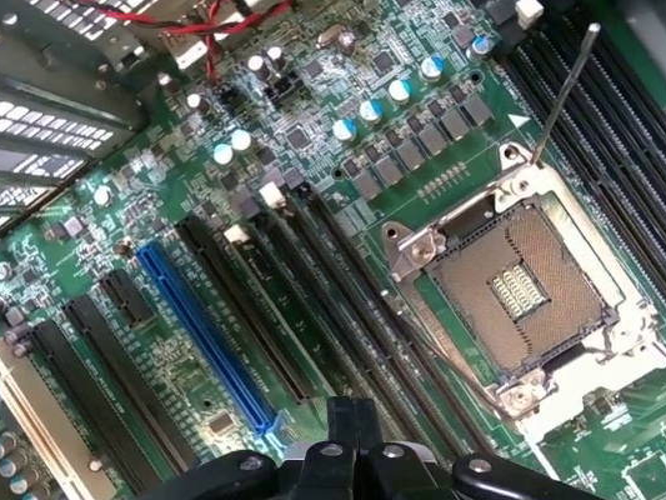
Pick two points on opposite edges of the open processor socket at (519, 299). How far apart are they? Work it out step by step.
Physical size ≈ 6.4 cm
Edge pixels: (471, 333), (604, 239)
Size in pixels = √((604 - 471)² + (333 - 239)²) = 163 px
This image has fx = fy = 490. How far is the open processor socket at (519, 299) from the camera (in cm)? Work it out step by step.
Distance from the camera = focal length × physical size / size in pixels = 490 × 6.4 / 163 = 19.2 cm
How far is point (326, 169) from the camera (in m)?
0.203
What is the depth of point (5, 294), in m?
0.220
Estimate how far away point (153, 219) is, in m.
0.212
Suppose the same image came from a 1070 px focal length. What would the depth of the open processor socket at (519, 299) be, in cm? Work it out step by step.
Distance from the camera = focal length × physical size / size in pixels = 1070 × 6.4 / 163 = 42.0 cm
